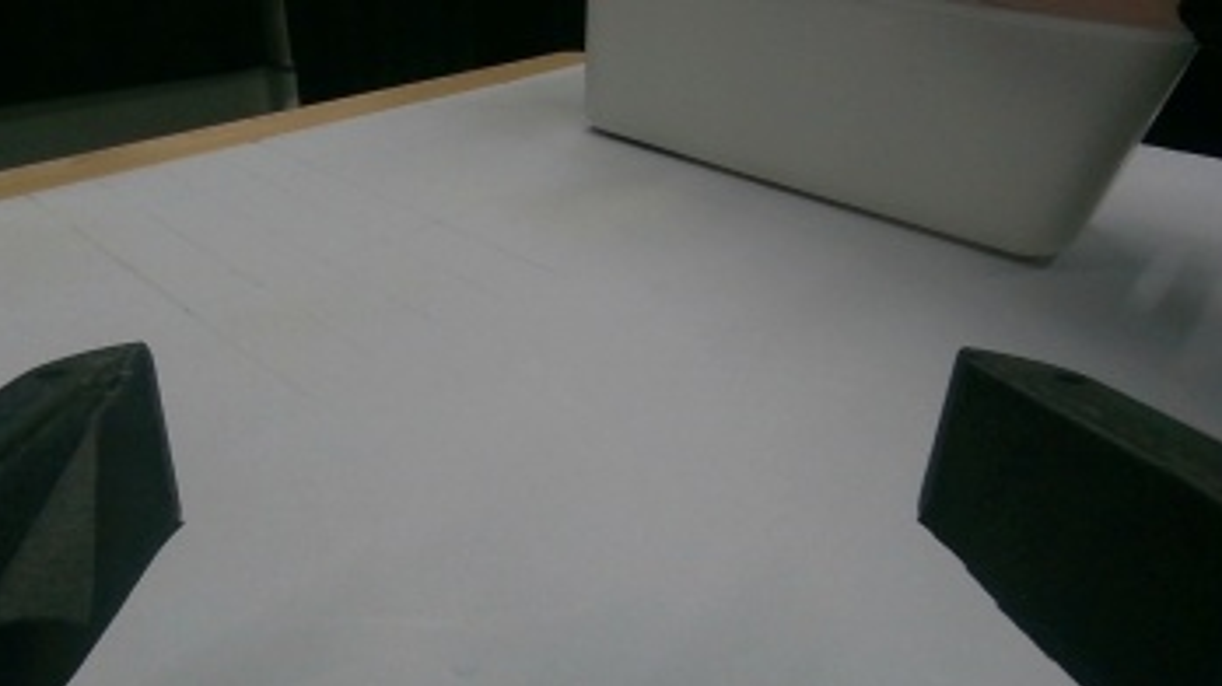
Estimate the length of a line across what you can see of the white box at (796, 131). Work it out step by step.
Real size ≈ 25.3 cm
Opposite edges: (600, 131), (1146, 131)
Size in pixels = 1146 − 600 = 546 px
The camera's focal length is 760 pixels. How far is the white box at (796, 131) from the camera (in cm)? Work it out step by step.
Distance = focal length × real size ÷ size in pixels = 760 × 25.3 ÷ 546 = 35.2 cm
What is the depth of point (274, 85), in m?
1.780
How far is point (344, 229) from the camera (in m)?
0.339
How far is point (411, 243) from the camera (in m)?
0.329
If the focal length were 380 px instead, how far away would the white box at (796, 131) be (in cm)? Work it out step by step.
Distance = focal length × real size ÷ size in pixels = 380 × 25.3 ÷ 546 = 17.6 cm
